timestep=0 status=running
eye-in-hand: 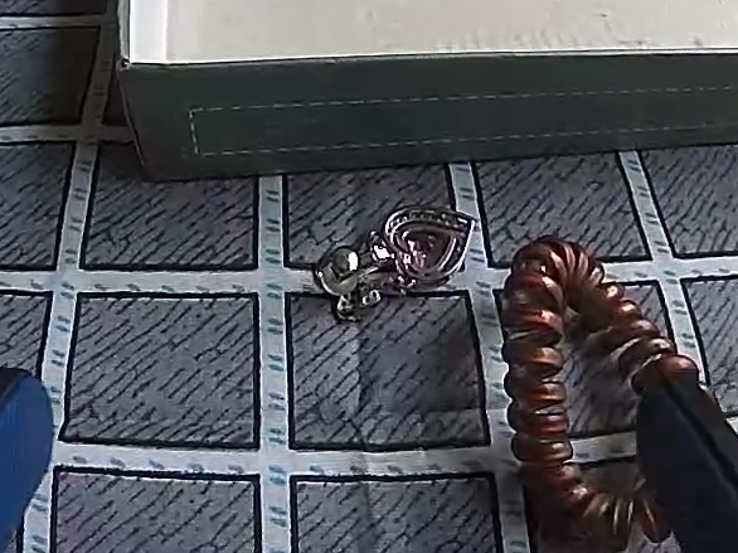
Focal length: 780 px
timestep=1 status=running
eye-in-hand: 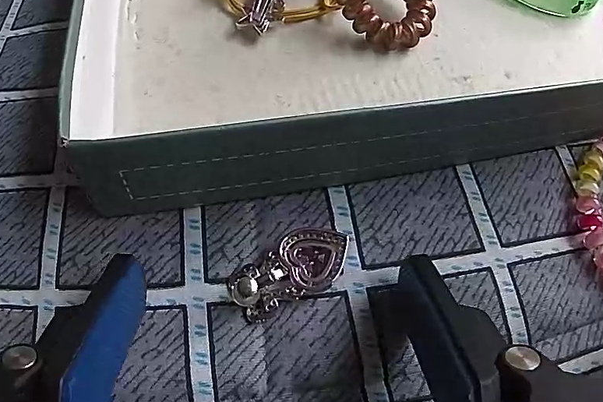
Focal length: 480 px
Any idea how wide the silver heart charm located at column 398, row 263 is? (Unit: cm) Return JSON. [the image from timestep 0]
{"value_cm": 1.6}

